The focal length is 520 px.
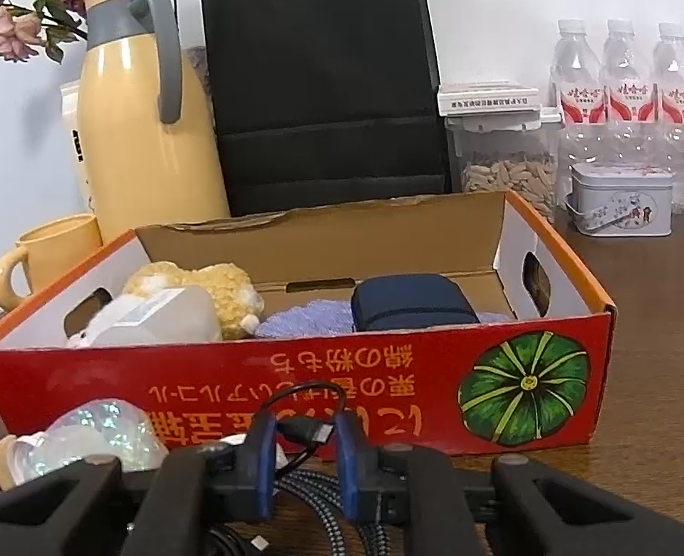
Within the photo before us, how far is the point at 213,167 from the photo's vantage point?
1.677 feet

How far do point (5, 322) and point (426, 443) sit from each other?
249 millimetres

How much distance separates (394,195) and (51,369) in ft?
1.31

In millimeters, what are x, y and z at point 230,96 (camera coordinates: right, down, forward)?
(-124, -207, 569)

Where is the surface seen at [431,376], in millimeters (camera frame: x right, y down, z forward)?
(37, 40, 214)

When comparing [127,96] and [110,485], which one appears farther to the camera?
[127,96]

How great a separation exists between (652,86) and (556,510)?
58.8 cm

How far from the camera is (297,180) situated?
0.58m

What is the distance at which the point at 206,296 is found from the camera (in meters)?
0.30

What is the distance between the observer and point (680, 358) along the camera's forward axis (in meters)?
0.28

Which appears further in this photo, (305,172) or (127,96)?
(305,172)

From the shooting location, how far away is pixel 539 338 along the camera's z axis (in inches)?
7.99

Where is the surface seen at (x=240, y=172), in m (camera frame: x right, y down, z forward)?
(-0.116, -0.121, 0.595)

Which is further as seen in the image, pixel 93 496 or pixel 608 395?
pixel 608 395

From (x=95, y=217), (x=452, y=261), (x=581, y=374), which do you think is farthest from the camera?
(x=95, y=217)

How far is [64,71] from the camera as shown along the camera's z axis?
0.73m

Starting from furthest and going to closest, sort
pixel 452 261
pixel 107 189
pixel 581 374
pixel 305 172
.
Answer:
pixel 305 172 > pixel 107 189 > pixel 452 261 > pixel 581 374

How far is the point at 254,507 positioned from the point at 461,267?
14.41 inches

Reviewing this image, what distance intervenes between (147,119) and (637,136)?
0.52 meters

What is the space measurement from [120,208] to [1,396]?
0.27 meters

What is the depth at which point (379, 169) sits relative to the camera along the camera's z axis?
0.55 m

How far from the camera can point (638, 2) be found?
19.70 inches

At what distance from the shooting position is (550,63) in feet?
1.85
